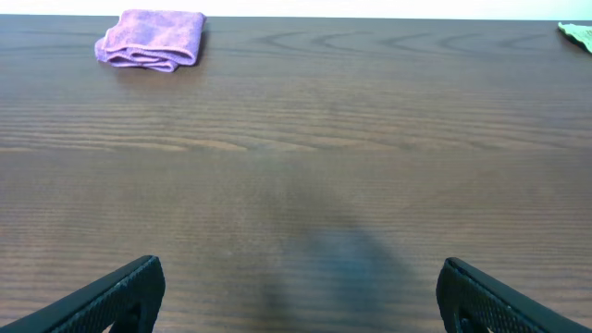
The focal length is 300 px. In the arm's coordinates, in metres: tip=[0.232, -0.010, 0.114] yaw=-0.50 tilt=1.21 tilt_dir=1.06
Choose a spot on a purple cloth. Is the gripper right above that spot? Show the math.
Purple cloth: at (151, 41)
Going straight down, the gripper lands: below the picture
Gap right in the picture ≈ -0.196 m
Gap up in the picture ≈ 0.359 m
Picture right, in the arm's axes = (cos(yaw), sin(yaw)) = (cos(-0.50), sin(-0.50)) = (0.878, -0.479)
Picture up, in the arm's axes = (-sin(yaw), cos(yaw)) = (0.479, 0.878)
Move = gap right × picture right + gap up × picture up = -0.196 × (0.878, -0.479) + 0.359 × (0.479, 0.878) = (0.000, 0.409) m
Goal = tip + move = (0.232, -0.010) + (0.000, 0.409) = (0.232, 0.399) m
Distance to move = √(0.000² + 0.409²) = 0.409 m
Lined up (within 0.02 m)? 0.409 ≥ 0.02, so no
